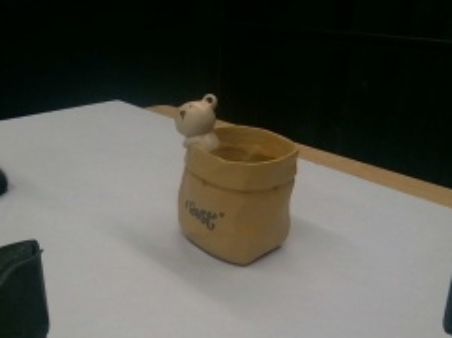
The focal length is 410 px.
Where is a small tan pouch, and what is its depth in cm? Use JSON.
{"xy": [237, 183], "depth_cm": 25.5}
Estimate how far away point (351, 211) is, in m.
0.368
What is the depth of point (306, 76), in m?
1.570
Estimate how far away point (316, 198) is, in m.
0.389
